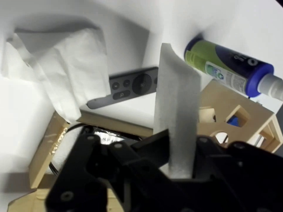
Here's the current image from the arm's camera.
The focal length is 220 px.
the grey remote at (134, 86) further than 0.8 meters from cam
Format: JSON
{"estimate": false}
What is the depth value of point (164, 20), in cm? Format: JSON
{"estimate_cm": 33.9}
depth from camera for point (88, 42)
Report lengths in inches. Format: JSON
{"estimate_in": 10.8}
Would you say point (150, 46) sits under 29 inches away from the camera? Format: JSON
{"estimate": true}
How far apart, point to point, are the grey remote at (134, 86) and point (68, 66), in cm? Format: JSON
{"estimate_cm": 12.7}
